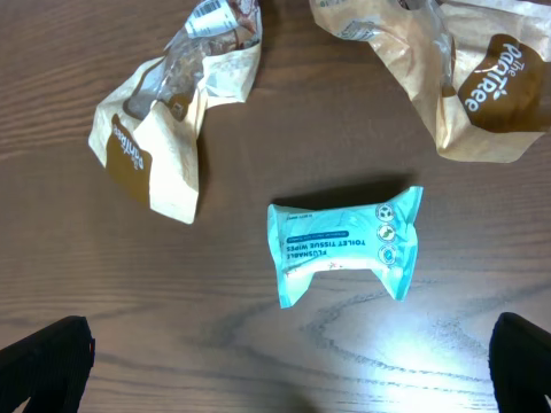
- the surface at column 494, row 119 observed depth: 254 mm
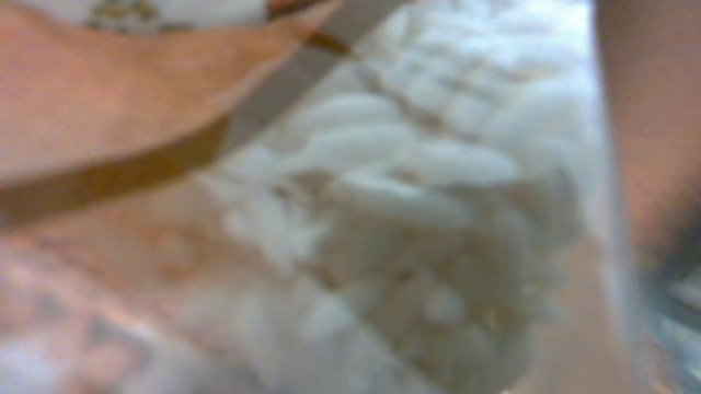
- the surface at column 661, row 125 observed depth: 192 mm
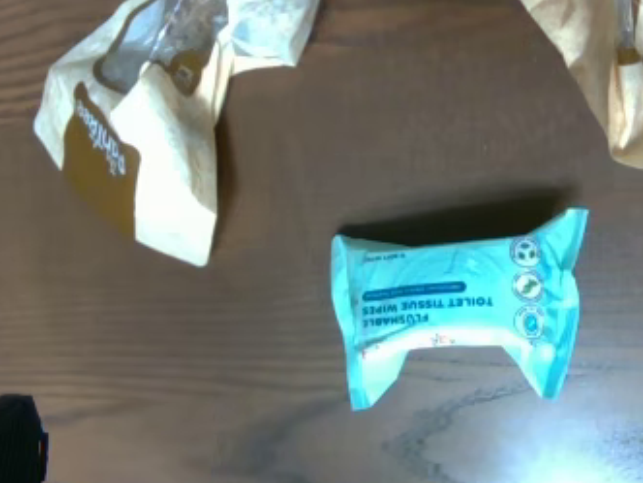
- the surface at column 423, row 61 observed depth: 321 mm
